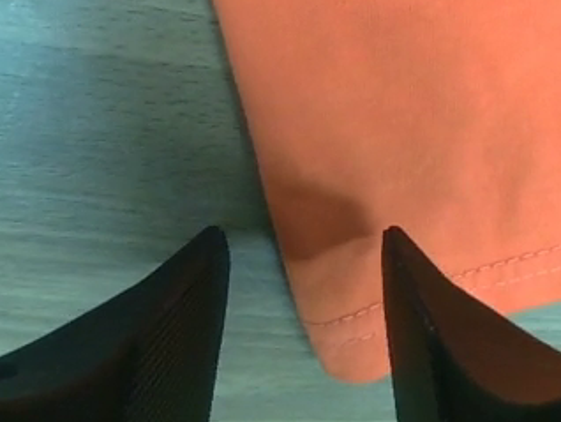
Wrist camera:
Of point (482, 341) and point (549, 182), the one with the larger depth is point (549, 182).
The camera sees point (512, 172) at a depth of 160 millimetres.
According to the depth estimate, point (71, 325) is 95 millimetres from the camera.
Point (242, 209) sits 154 millimetres from the camera.
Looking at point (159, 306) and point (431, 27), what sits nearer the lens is point (159, 306).
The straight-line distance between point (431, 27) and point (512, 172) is 43 millimetres.
